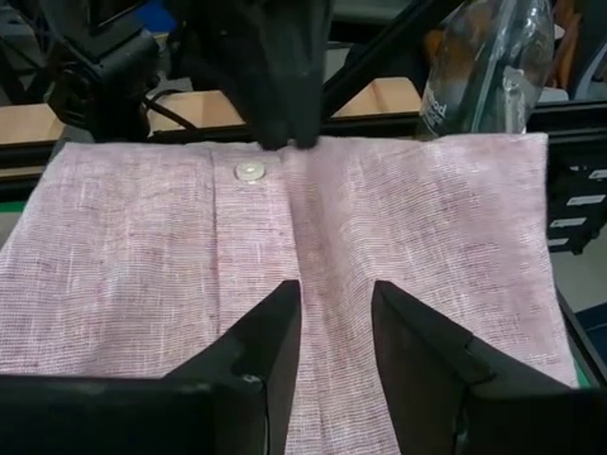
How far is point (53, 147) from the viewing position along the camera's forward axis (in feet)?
1.457

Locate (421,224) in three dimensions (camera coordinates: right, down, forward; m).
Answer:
(0.044, -0.001, 0.153)

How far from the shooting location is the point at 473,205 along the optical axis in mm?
151

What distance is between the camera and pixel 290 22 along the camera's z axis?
18.0cm

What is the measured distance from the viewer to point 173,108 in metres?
0.514

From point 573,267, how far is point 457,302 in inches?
54.30

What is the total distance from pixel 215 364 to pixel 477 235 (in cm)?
11.5

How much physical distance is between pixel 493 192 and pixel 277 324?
0.356 feet

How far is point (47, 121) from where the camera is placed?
491 mm

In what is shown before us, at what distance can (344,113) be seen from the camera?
490mm

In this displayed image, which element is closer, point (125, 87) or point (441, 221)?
point (441, 221)

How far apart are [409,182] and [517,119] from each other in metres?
0.257

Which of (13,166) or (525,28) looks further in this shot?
(13,166)

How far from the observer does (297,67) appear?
0.183 m

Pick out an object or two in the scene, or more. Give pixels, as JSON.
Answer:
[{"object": "pink cloth", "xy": [331, 240]}]

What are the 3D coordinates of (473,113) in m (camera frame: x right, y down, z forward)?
(0.141, -0.095, 0.344)

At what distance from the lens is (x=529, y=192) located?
150mm

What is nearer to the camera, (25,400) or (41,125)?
(25,400)
